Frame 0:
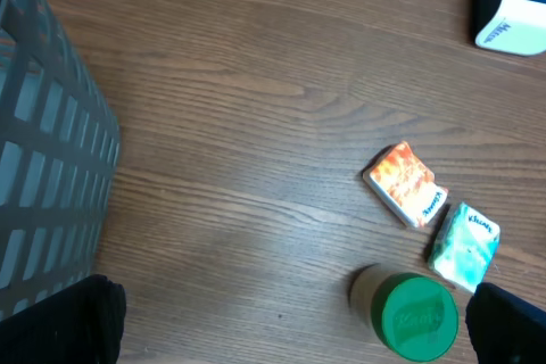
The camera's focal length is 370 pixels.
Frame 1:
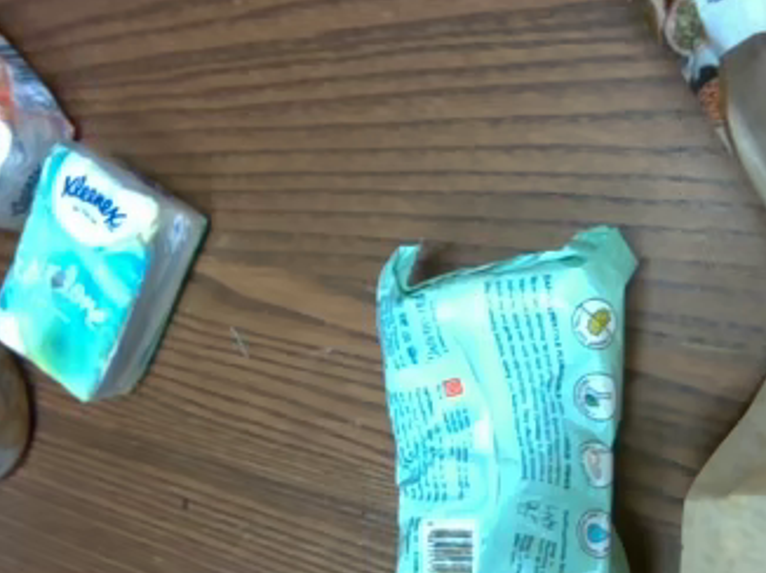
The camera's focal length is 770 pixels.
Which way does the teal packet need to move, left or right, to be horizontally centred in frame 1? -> left
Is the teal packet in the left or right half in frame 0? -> right
